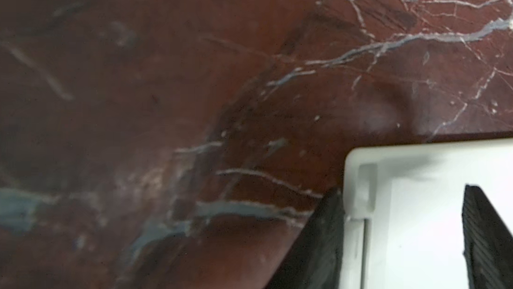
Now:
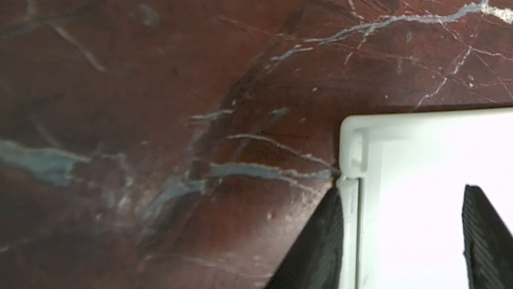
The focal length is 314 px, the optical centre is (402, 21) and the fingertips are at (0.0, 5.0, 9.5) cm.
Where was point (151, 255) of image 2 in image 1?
out of view
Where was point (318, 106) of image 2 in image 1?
[320, 137]
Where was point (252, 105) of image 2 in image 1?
[244, 136]
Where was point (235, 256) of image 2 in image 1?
out of view
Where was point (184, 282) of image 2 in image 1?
out of view
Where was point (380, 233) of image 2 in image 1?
[387, 276]
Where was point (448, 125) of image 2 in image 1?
[467, 155]
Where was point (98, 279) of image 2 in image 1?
out of view
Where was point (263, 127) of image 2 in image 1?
[257, 161]
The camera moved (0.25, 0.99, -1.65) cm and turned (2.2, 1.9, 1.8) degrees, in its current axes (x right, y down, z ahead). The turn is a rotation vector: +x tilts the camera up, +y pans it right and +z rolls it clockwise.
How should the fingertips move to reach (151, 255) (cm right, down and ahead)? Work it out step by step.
Same point in image 1: out of view, so can't triangulate
Depth ≈ 9.6 cm
Right of the camera ≈ -7.7 cm
Down from the camera ≈ 6.7 cm
From the fingertips = (right, down, depth) − fingertips = (-7.7, 6.7, 9.6) − (0.0, 5.0, 9.5) = (-7.7, 1.7, 0.1) cm
Would closing now pinch that exact spot? no
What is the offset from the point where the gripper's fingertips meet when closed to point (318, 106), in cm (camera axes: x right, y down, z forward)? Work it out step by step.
Same point in image 1: (320, 137)
Lens distortion: small
Corrected for the turn = (320, 137) rotated by (-2.2, -1.9, -1.8) degrees = (311, 155)
Disparity in y = 155 − 106 = 49 px
Pixels from centre = 155 − 21 = 134 px
Depth = (focal length × move down − pixels from centre × move ahead) / disparity = (314 × 0.99 − 134 × (-1.65)) / 49 = (310.86 − (-221.1)) / 49 = 531.96 / 49 = 10.9 cm
Right of the camera ≈ -2.9 cm
Down from the camera ≈ 2.8 cm
From the fingertips = (right, down, depth) − fingertips = (-2.9, 2.8, 10.9) − (0.0, 5.0, 9.5) = (-2.9, -2.2, 1.4) cm
Would closing now pinch that exact spot? no
